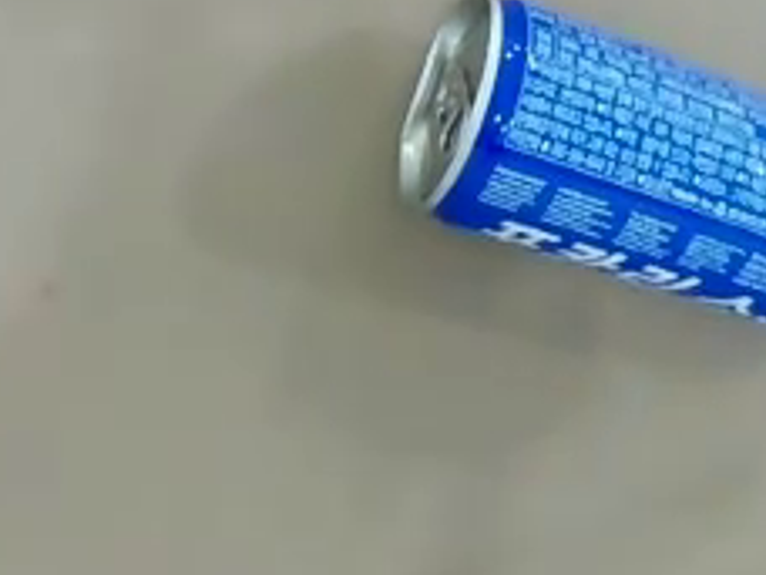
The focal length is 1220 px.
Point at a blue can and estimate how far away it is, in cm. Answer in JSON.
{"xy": [559, 139], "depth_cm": 24.5}
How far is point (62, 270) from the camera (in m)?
0.275
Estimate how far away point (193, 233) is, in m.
0.281
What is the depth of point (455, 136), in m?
0.254
